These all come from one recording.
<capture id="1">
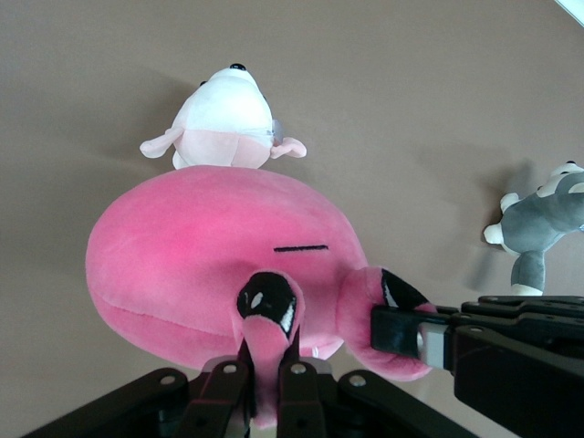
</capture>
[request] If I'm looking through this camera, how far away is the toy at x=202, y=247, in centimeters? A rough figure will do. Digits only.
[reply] 18
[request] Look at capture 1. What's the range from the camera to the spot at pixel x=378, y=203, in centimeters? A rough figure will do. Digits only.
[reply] 60
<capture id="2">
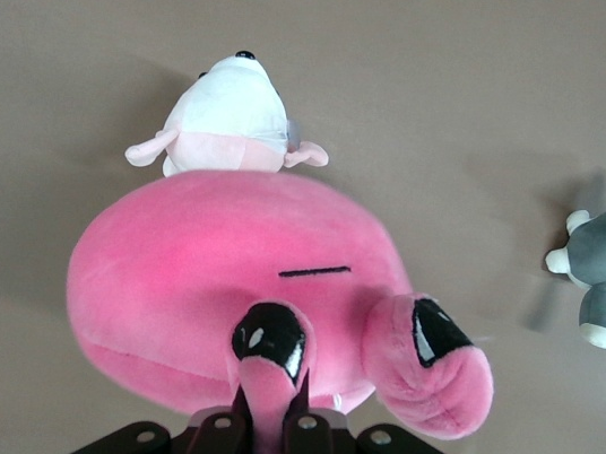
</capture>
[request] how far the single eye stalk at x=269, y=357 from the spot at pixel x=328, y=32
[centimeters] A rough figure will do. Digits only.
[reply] 47
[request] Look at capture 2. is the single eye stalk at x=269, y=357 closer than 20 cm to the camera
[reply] yes
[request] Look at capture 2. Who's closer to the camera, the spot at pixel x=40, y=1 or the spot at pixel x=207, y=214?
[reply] spot at pixel x=207, y=214
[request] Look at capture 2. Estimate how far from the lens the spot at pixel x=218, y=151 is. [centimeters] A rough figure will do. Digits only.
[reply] 33
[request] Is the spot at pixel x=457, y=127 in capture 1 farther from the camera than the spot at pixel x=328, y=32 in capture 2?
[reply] yes
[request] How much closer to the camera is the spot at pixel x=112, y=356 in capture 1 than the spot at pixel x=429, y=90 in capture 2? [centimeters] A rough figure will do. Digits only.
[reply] 8
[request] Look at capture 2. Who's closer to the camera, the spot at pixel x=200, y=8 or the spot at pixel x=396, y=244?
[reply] spot at pixel x=200, y=8
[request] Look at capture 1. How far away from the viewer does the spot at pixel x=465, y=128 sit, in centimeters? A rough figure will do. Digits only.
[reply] 64
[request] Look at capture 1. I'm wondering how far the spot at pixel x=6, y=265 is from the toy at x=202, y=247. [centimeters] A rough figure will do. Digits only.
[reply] 40
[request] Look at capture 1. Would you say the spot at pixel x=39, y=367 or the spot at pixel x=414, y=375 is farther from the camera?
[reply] spot at pixel x=39, y=367
